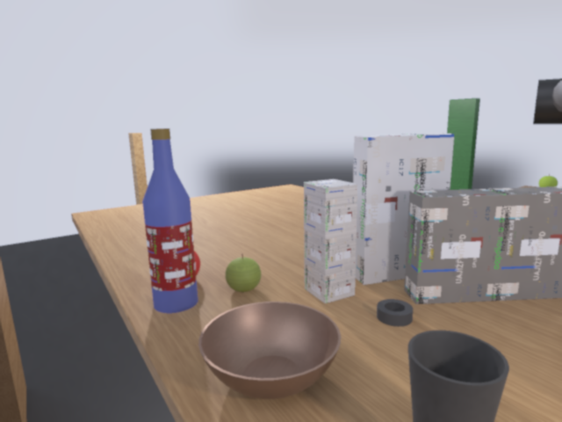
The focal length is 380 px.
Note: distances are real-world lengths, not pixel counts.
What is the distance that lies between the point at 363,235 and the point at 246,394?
15.31 inches

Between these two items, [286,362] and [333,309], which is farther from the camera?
[333,309]

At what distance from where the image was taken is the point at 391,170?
0.692 metres

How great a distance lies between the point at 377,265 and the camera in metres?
0.727

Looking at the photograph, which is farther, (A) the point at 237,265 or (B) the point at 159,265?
(A) the point at 237,265

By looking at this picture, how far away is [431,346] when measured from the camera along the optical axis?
14.54 inches

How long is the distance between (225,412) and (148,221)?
1.042 ft

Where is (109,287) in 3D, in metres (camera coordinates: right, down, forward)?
(-0.349, 0.156, 0.774)

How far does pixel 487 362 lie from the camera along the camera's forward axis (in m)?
0.345

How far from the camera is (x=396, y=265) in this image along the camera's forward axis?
739 millimetres

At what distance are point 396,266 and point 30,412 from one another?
1.809 metres

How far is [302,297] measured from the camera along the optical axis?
683 mm

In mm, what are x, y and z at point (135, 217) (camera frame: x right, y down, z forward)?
(-495, 22, 1298)

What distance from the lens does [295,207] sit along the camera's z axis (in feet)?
4.556

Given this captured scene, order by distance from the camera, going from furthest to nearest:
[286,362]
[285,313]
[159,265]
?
[159,265] → [285,313] → [286,362]

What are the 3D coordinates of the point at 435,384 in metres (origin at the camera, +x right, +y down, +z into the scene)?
(0.125, 0.140, 0.307)

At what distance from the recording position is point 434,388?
31.0 cm

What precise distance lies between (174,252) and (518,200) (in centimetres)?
56.2

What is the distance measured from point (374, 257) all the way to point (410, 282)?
0.082 metres

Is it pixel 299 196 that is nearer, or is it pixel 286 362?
pixel 286 362

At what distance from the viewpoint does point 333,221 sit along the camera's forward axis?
632 mm

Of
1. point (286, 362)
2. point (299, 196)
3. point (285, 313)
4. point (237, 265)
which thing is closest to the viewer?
point (286, 362)

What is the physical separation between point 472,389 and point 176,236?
0.459m
